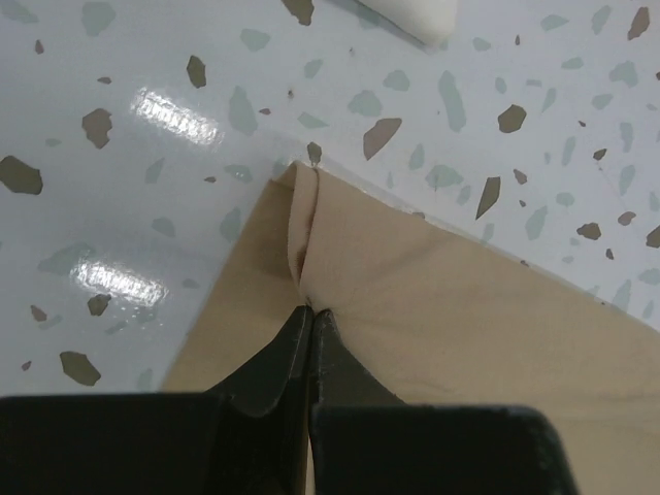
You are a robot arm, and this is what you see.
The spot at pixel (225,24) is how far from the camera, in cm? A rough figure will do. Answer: Around 18 cm.
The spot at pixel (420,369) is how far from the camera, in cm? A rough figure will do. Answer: Around 24 cm.
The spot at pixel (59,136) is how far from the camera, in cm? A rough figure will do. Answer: Around 17 cm.
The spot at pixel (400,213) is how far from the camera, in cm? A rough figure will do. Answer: Around 22 cm.
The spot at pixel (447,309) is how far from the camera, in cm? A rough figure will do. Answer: Around 23 cm.
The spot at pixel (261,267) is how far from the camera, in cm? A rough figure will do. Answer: Around 20 cm.
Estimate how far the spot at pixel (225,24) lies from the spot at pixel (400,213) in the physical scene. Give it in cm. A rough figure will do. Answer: Roughly 12 cm.
